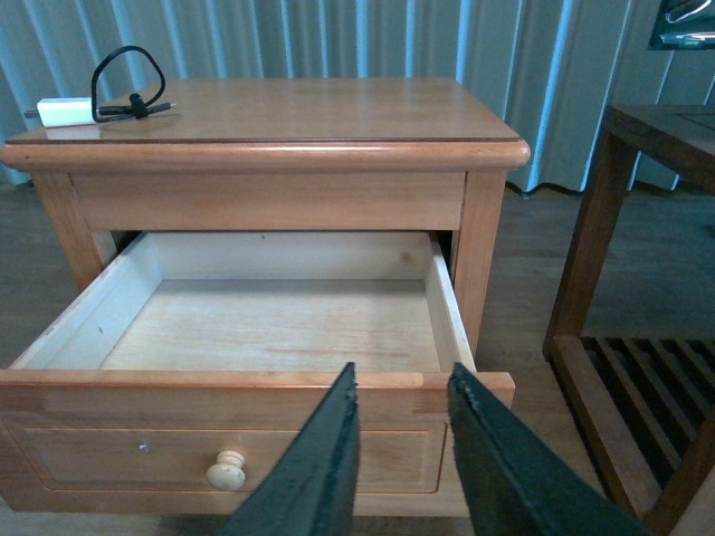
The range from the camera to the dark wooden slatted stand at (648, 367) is 76.2 cm.
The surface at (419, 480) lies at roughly 31.6 cm from the camera.
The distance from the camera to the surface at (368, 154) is 38.8 cm.
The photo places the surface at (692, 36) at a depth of 40.1 cm.
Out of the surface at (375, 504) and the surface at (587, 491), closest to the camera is the surface at (587, 491).
